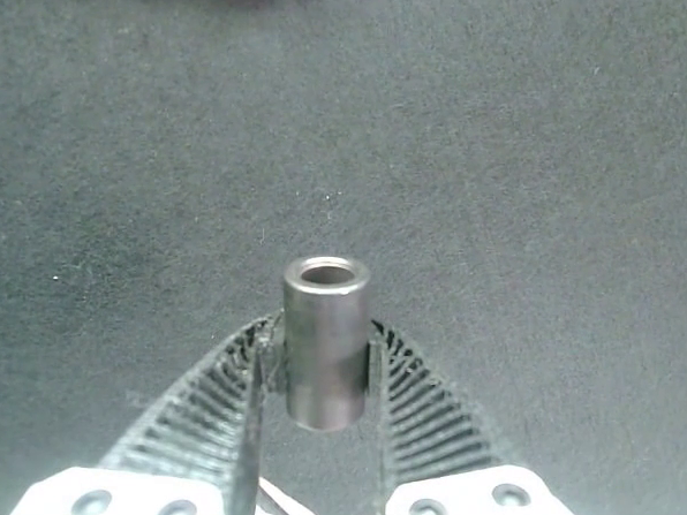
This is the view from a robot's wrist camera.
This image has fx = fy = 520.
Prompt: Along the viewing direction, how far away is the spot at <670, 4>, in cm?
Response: about 26.6 centimetres

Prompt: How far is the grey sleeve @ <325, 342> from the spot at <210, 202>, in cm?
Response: about 11.8 centimetres

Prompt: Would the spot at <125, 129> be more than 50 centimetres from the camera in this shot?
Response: no

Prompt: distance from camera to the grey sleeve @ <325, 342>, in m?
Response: about 0.117 metres

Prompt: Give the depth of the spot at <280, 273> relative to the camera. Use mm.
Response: about 219 millimetres

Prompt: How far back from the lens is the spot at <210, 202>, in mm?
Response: about 214 millimetres

